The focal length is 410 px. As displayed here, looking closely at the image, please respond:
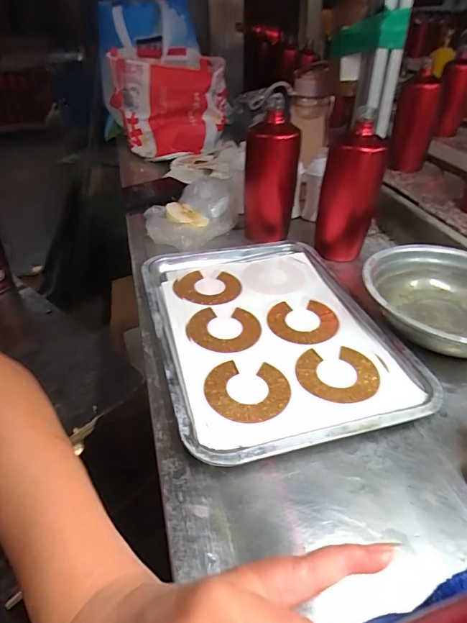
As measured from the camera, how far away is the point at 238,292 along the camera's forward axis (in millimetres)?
548

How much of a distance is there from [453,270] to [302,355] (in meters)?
0.26

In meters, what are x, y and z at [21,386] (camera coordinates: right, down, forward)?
(-0.156, 0.055, 0.302)

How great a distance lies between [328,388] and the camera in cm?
41.0

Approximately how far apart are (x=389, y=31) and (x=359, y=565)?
670 mm

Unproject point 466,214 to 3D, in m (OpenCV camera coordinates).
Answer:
(0.415, -0.172, 0.728)

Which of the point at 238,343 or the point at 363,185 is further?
the point at 363,185

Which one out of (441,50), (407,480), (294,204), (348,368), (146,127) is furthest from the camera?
(441,50)

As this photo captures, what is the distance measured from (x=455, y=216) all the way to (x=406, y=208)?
8.1 cm

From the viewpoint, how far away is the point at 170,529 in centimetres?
29.9

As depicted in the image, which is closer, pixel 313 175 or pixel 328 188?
pixel 328 188

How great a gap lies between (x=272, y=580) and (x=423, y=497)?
0.21m

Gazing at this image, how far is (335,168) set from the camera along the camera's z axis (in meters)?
0.57

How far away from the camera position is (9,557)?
21.5 cm

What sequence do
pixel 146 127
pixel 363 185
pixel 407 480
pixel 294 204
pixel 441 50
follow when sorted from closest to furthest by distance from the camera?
pixel 407 480, pixel 363 185, pixel 294 204, pixel 146 127, pixel 441 50

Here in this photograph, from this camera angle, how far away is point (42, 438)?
0.27 meters

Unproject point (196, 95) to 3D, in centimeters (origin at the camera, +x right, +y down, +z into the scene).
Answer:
(-8.8, -51.5, 97.5)

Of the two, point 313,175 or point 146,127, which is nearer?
point 313,175

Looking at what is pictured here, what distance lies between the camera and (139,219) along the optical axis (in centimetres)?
73.9

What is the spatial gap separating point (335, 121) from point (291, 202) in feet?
0.76

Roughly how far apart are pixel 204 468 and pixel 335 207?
0.43 meters

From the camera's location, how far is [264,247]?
62.9cm

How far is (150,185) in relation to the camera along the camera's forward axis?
934 mm
